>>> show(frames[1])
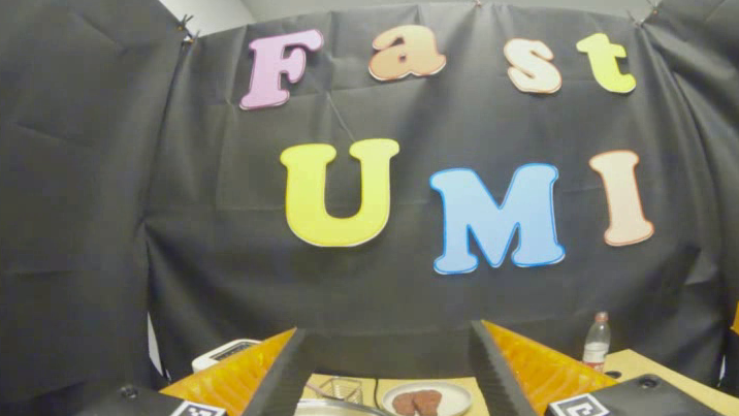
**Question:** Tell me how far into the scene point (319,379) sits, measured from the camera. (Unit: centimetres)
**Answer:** 92.1

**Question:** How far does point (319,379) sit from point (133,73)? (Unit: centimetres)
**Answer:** 143.9

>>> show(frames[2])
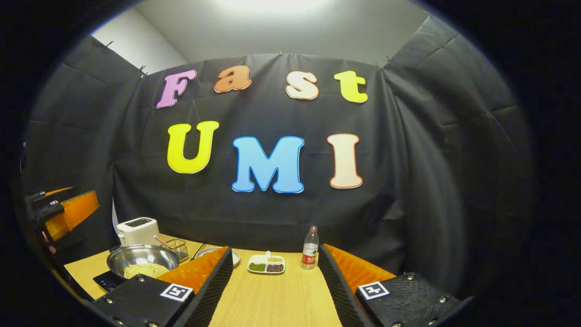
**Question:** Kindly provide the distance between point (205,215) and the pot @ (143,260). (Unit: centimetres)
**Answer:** 44.7

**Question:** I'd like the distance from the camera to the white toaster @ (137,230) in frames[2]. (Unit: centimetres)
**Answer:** 45.9

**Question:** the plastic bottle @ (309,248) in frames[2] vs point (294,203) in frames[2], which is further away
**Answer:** point (294,203) in frames[2]

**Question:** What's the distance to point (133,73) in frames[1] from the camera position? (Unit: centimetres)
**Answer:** 95.7

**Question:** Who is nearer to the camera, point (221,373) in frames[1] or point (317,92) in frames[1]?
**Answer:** point (221,373) in frames[1]

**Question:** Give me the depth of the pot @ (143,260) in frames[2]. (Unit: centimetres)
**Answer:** 36.6

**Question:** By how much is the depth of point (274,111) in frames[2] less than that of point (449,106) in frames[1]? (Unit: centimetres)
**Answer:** 14.2

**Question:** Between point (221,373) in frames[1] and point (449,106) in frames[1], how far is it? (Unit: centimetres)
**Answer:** 109.2

